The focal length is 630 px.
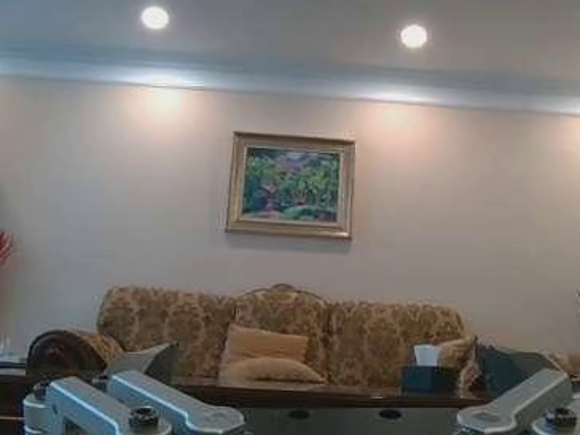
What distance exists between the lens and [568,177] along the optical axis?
4111 mm

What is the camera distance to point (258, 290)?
144.70 inches

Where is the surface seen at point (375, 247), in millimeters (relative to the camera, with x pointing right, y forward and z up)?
(539, 3939, -192)

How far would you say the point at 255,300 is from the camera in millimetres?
3593

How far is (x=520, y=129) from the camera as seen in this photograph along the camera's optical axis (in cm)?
418.5

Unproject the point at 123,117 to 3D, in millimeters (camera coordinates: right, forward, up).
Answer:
(-1085, 4082, 655)

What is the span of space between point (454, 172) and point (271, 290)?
145.5 cm

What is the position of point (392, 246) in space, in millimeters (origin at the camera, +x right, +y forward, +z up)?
(651, 3946, -182)

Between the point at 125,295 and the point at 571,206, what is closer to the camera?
the point at 125,295

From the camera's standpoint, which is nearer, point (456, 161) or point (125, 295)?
point (125, 295)

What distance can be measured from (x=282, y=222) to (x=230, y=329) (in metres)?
0.816

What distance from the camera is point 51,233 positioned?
3871 mm

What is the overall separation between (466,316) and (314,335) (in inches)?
40.01

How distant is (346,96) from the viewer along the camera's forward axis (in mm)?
4188

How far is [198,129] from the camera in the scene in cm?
408.4

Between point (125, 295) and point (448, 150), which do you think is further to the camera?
point (448, 150)

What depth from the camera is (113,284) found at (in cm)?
381.2

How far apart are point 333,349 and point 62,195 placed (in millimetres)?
1942

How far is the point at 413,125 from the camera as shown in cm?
415.7

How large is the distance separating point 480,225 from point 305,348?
1443 millimetres

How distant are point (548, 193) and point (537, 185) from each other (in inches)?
3.49
